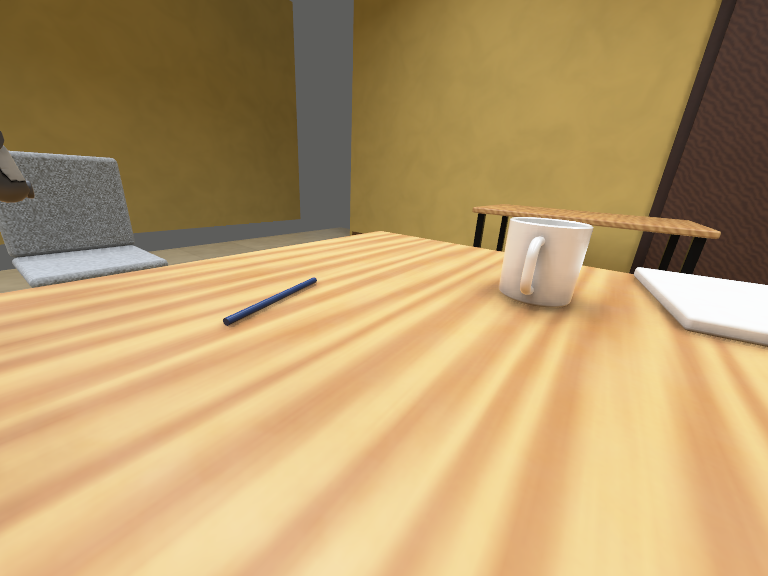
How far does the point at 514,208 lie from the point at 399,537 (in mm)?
2501

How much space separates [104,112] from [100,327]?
5.030m

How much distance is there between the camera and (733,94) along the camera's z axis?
210.3 centimetres

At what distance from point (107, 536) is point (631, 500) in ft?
0.724

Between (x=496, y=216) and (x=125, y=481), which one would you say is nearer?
(x=125, y=481)

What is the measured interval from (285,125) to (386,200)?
2.978 m

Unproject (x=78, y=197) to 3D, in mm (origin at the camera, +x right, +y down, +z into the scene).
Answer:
(-1478, -438, 1467)

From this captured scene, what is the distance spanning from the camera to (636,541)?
124 millimetres

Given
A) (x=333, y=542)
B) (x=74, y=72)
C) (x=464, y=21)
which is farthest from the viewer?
(x=74, y=72)

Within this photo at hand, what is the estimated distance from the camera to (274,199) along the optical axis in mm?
5723

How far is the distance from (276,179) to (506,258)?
6.038 metres

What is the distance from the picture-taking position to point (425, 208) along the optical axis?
12.282 feet

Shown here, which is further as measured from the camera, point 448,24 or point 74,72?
point 74,72

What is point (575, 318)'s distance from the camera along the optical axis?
336mm

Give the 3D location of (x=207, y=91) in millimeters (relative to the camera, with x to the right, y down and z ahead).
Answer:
(-2573, -2864, 4421)

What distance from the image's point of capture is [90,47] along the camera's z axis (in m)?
3.403

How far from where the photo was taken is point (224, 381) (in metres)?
0.203

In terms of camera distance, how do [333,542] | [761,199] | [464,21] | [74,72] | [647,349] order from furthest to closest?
[74,72], [464,21], [761,199], [647,349], [333,542]

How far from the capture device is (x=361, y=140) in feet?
13.269

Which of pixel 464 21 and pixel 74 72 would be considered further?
pixel 74 72

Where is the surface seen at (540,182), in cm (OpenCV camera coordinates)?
(152.9, -103.1, 296.4)

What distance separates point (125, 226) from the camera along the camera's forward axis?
1638 mm

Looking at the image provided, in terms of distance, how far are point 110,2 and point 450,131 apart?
13.546 feet
